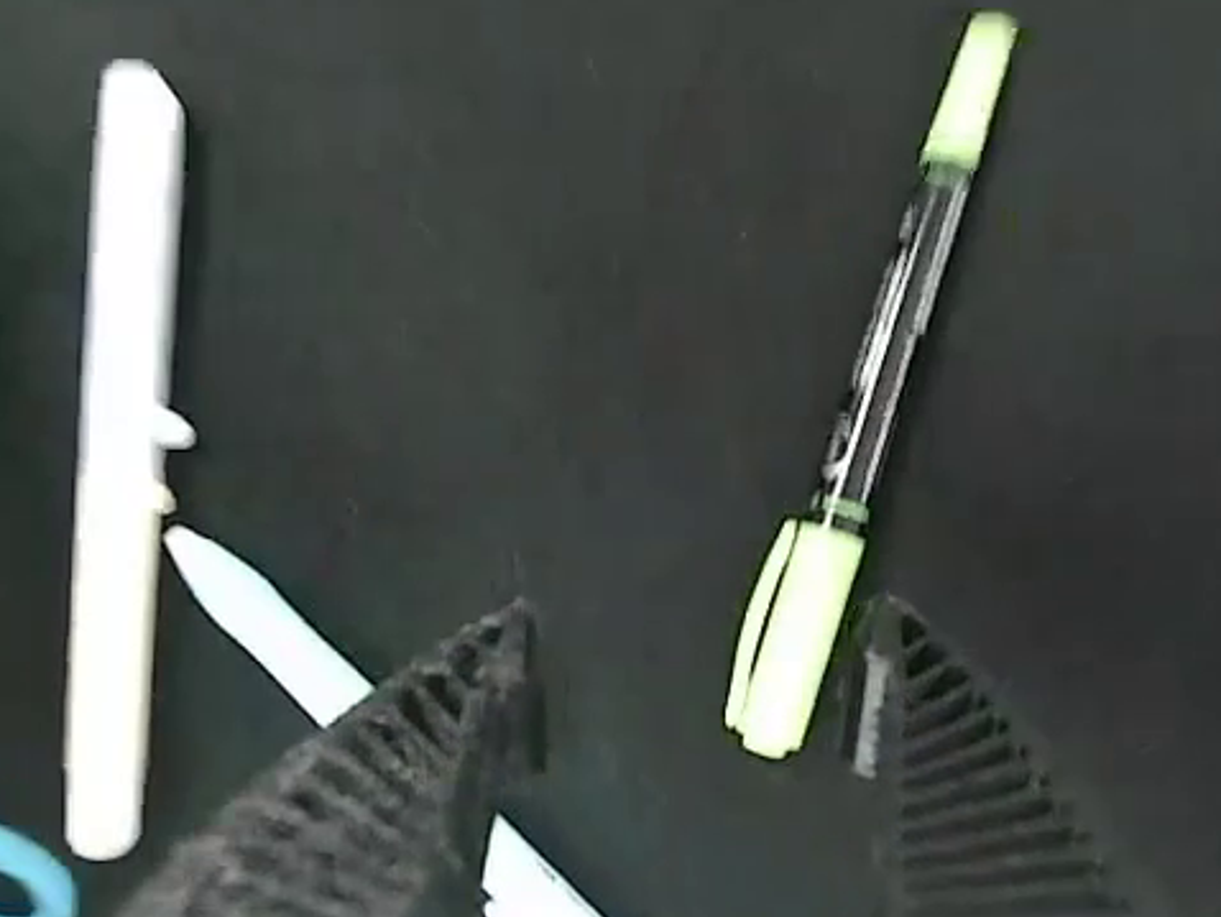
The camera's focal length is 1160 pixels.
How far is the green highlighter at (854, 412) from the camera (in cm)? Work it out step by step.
True size ≈ 14.2 cm
Edge pixels: (753, 752), (974, 15)
Apparent size = √((974 - 753)² + (752 - 15)²) = 769 px
Distance = focal length × true size / apparent size = 1160 × 14.2 / 769 = 21.4 cm
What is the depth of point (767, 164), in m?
0.220
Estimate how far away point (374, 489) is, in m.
0.218
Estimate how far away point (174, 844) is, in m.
0.211
